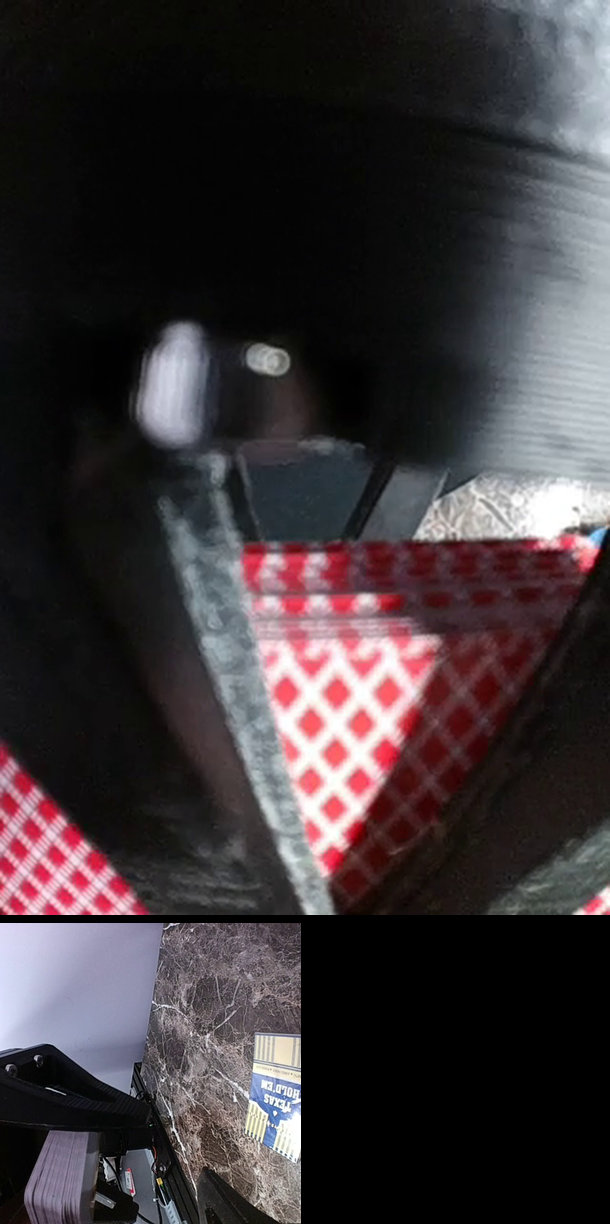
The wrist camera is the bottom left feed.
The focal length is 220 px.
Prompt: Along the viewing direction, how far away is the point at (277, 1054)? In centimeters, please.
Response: approximately 14.7 centimeters

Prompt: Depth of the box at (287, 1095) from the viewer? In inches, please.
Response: approximately 5.4 inches

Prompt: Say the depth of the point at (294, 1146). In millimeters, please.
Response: approximately 127 millimeters

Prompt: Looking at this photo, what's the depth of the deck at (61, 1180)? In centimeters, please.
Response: approximately 5.1 centimeters

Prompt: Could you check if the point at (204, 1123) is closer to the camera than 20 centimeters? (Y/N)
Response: N

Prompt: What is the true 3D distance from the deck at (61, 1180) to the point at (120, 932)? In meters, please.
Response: approximately 0.472 meters

